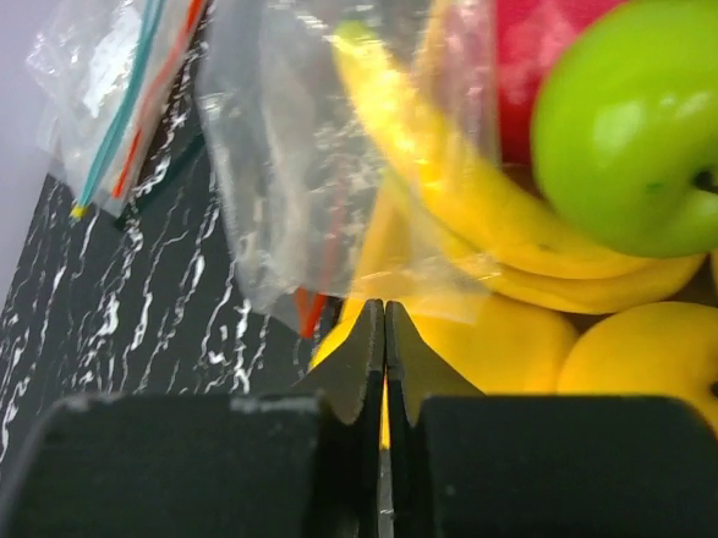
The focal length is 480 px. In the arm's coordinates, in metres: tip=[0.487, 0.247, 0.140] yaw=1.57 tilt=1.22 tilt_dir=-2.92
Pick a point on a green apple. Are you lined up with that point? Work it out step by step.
Green apple: pixel (656, 119)
Spot straight below the gripper: (458, 329)
Error right in the image ~ 0.082 m
Error up in the image ~ 0.043 m
Image right, in the arm's axes = (cos(yaw), sin(yaw)) = (cos(1.57), sin(1.57)) = (0.001, 1.000)
Image up, in the arm's axes = (-sin(yaw), cos(yaw)) = (-1.000, 0.001)
Move = error right * image right + error up * image up = 0.082 * (0.001, 1.000) + 0.043 * (-1.000, 0.001) = (-0.043, 0.082) m
Target = tip + move = (0.487, 0.247) + (-0.043, 0.082) = (0.444, 0.329) m
Distance to move = sqrt((-0.043)**2 + 0.082**2) = 0.093 m
Lined up (within 0.02 m)? 0.093 >= 0.02, so no
